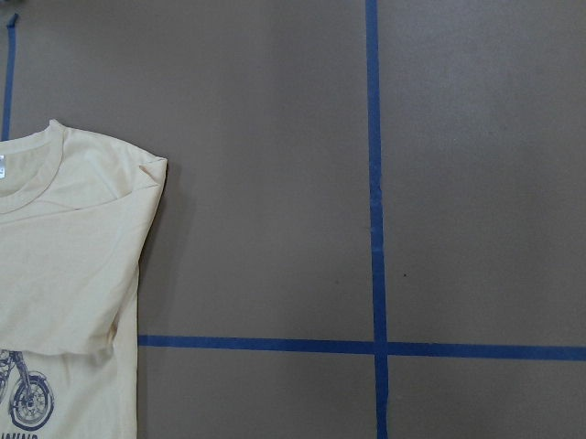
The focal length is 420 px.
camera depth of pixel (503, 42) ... 34 cm.
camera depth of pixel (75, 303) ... 41 cm.
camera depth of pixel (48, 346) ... 40 cm.
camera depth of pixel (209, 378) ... 37 cm.
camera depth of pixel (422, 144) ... 34 cm.
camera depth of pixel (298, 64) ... 38 cm.
